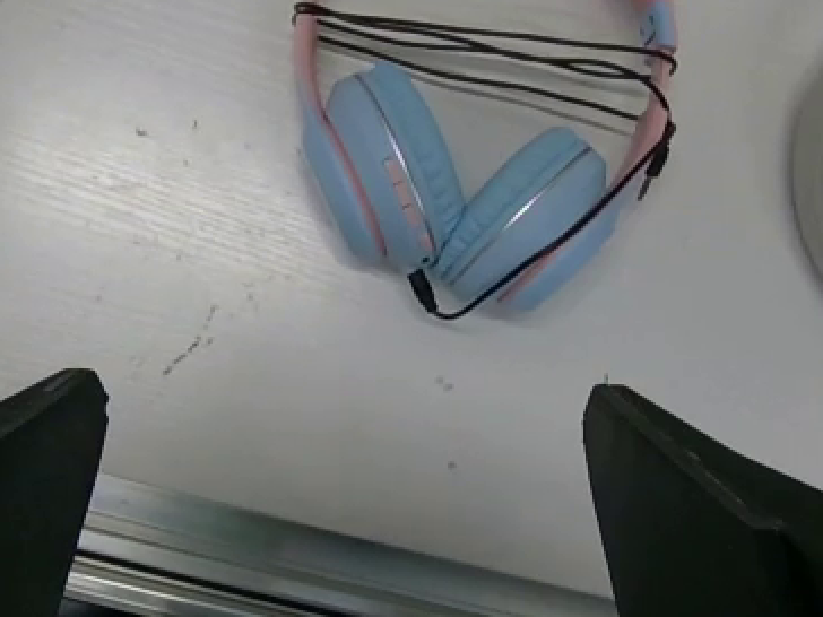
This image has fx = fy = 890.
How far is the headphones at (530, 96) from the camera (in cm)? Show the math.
Physical span ≈ 16.9 cm
Edge pixels: (295, 58), (670, 119)
Apparent span = √((670 - 295)² + (119 - 58)²) = 380 px
Distance = focal length × physical span / apparent span = 890 × 16.9 / 380 = 39.6 cm
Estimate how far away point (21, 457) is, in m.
0.117
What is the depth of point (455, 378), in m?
0.438
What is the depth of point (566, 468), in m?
0.444
